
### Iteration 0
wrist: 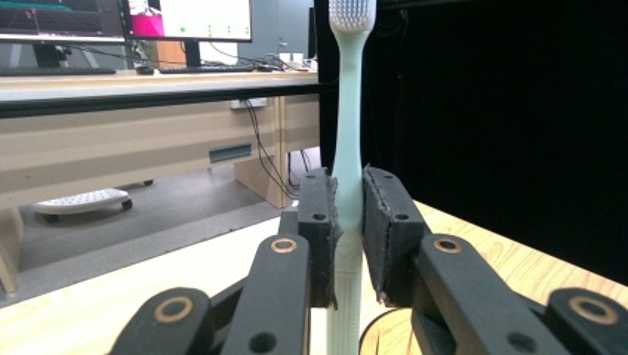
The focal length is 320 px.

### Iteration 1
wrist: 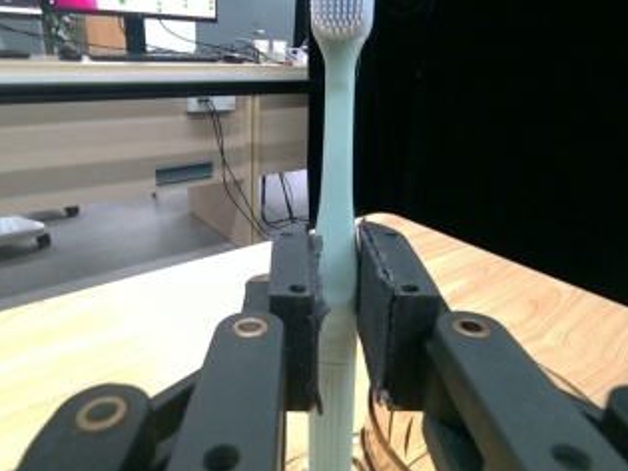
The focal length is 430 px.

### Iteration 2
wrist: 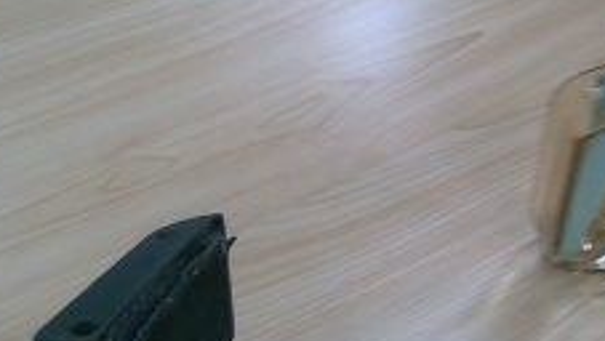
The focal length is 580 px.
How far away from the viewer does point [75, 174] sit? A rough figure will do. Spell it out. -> twenty-six centimetres
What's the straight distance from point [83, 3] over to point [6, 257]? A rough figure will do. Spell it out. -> sixteen centimetres
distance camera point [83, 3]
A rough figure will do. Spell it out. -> thirty-four centimetres
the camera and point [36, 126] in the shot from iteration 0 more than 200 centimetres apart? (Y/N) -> N
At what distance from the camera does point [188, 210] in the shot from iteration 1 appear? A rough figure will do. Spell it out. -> two hundred twenty-one centimetres
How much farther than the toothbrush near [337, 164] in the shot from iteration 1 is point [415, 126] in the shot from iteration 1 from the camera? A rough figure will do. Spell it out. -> one hundred thirty-eight centimetres
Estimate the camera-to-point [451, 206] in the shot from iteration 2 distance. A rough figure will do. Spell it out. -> twenty-three centimetres
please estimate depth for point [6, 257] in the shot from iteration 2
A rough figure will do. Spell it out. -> twenty-four centimetres
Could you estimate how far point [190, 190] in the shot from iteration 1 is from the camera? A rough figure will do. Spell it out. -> two hundred twelve centimetres
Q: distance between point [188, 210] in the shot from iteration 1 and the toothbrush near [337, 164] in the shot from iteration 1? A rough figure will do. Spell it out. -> two hundred twenty-two centimetres
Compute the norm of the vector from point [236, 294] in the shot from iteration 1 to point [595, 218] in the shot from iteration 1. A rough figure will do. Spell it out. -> one hundred centimetres
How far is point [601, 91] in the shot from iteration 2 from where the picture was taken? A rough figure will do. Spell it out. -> fourteen centimetres
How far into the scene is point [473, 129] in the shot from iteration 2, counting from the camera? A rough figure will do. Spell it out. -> twenty-six centimetres
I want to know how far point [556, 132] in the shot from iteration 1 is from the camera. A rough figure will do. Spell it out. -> one hundred nine centimetres
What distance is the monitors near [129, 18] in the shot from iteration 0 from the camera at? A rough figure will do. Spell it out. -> one hundred forty-five centimetres
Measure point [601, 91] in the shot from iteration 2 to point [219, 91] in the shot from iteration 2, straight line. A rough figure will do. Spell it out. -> nineteen centimetres
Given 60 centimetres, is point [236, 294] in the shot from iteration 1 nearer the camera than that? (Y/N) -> Y
